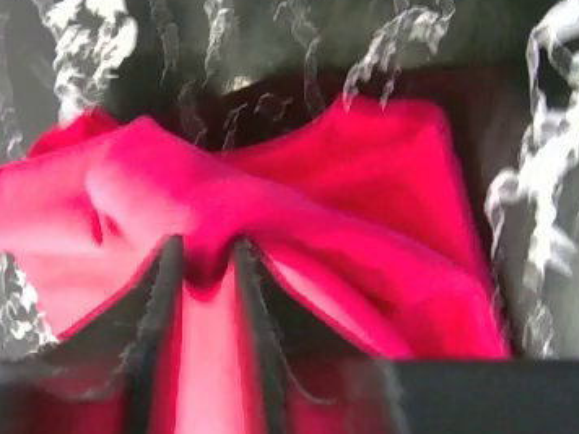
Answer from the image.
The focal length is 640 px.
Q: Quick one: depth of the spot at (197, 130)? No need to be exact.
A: 27 cm.
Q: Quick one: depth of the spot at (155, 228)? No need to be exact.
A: 17 cm.
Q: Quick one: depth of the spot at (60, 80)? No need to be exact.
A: 31 cm.
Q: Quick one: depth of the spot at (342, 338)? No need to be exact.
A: 9 cm.
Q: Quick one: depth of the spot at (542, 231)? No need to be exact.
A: 21 cm.
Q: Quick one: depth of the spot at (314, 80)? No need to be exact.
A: 24 cm.
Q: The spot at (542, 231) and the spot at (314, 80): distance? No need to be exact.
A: 9 cm.
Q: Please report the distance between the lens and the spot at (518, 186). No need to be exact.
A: 21 cm.
